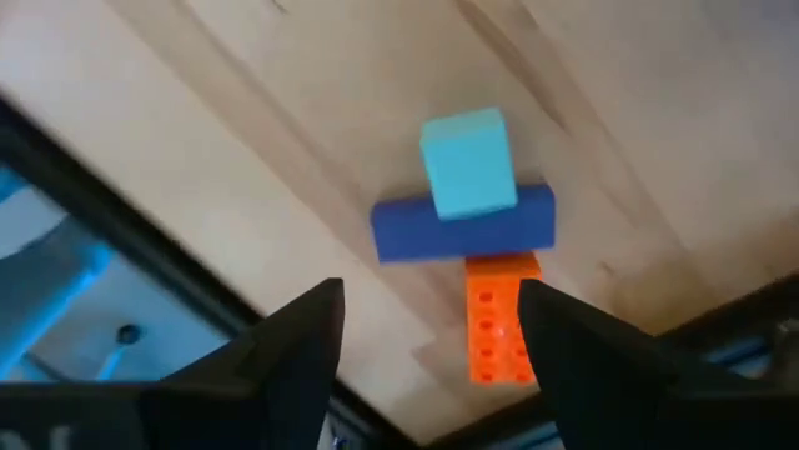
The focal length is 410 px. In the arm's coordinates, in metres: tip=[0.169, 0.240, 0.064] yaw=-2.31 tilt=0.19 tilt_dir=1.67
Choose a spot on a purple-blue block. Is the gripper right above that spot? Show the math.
Purple-blue block: pixel (415, 238)
Where the gripper would land: (443, 210)
Gap right in the image ~ -0.011 m
Gap up in the image ~ -0.016 m
Image right, in the arm's axes = (cos(yaw), sin(yaw)) = (cos(-2.31), sin(-2.31)) = (-0.674, -0.739)
Image up, in the arm's axes = (-sin(yaw), cos(yaw)) = (0.739, -0.674)
Move = gap right * image right + gap up * image up = -0.011 * (-0.674, -0.739) + (-0.016) * (0.739, -0.674) = (-0.004, 0.019) m
Target = tip + move = (0.169, 0.240) + (-0.004, 0.019) = (0.165, 0.259) m
Length of the move = sqrt((-0.004)**2 + 0.019**2) = 0.019 m
Lined up (within 0.02 m)? 0.019 < 0.02, so yes
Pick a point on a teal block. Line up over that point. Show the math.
Teal block: pixel (465, 138)
Where the gripper would land: (443, 210)
Gap right in the image ~ 0.006 m
Gap up in the image ~ 0.029 m
Image right, in the arm's axes = (cos(yaw), sin(yaw)) = (cos(-2.31), sin(-2.31)) = (-0.674, -0.739)
Image up, in the arm's axes = (-sin(yaw), cos(yaw)) = (0.739, -0.674)
Move = gap right * image right + gap up * image up = 0.006 * (-0.674, -0.739) + 0.029 * (0.739, -0.674) = (0.017, -0.024) m
Target = tip + move = (0.169, 0.240) + (0.017, -0.024) = (0.186, 0.216) m
Length of the move = sqrt(0.017**2 + (-0.024)**2) = 0.029 m
Lined up before the move (within 0.02 m)? 0.029 >= 0.02, so no
